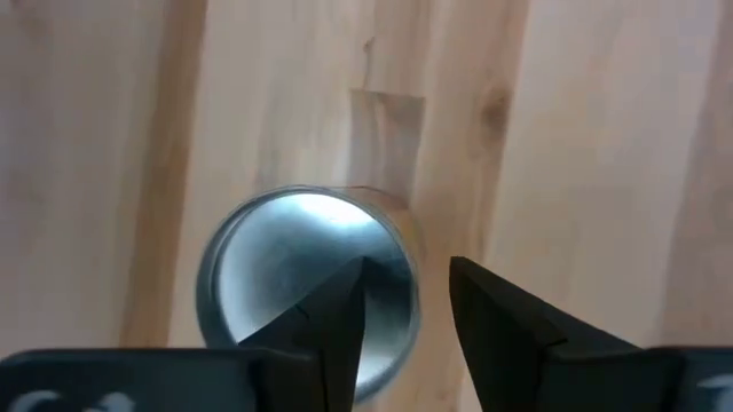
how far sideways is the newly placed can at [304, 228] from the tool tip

29 millimetres left.

